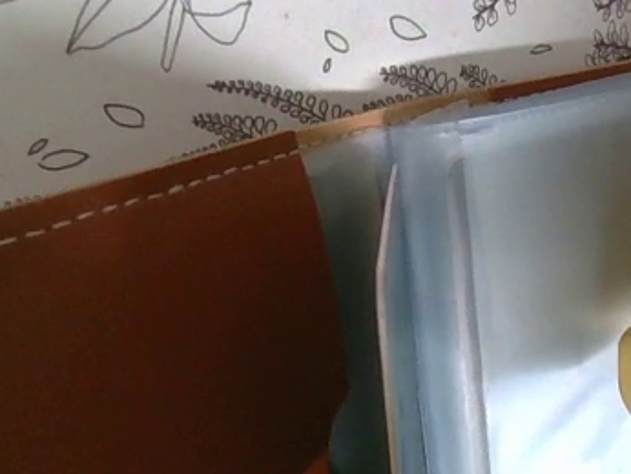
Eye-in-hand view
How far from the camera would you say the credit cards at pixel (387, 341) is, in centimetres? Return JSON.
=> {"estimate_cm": 11.2}
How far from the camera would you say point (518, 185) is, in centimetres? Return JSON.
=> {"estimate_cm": 11.7}
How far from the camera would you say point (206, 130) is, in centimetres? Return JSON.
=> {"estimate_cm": 10.9}
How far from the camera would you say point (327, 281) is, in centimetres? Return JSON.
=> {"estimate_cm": 11.6}
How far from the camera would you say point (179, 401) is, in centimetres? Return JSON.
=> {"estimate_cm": 10.6}
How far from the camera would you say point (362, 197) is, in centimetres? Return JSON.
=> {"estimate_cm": 11.6}
